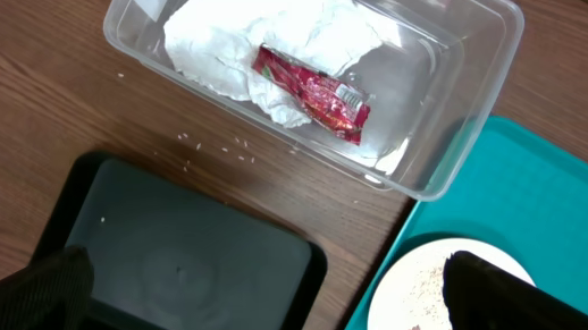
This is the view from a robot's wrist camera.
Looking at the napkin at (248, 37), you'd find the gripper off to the right in this shot.
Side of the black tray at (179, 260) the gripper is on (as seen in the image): right
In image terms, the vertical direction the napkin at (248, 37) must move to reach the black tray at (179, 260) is down.
